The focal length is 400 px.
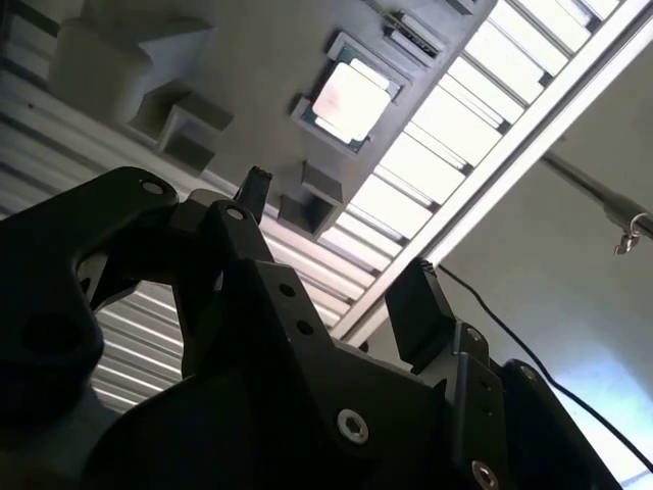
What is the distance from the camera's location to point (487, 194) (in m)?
0.326

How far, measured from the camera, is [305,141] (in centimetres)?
29.6

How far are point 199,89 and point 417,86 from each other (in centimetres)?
15.0

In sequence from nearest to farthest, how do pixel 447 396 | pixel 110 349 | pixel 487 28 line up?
pixel 447 396, pixel 487 28, pixel 110 349

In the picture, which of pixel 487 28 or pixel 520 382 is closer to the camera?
pixel 520 382

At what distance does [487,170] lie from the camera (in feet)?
1.043

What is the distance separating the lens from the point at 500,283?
1.417m

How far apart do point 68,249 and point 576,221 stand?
58.54 inches

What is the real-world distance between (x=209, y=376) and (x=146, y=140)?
27.9cm

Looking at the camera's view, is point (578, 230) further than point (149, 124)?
Yes

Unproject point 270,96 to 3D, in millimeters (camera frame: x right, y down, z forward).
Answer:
(-38, -103, 280)

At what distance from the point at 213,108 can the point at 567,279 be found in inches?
58.09

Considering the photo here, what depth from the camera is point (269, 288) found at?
8.1 cm

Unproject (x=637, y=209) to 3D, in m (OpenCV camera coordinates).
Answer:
(0.341, -0.038, 0.438)

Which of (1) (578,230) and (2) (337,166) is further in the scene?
(1) (578,230)

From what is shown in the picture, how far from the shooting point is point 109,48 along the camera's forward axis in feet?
0.460

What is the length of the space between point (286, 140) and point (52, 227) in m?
0.235

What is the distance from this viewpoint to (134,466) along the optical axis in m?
0.052

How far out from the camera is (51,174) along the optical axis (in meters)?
0.315

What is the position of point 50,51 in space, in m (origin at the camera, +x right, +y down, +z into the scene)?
(-0.186, -0.130, 0.270)

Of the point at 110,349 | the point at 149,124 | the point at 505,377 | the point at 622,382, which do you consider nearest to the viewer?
the point at 505,377

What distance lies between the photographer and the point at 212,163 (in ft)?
1.002

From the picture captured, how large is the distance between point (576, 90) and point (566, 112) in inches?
0.63
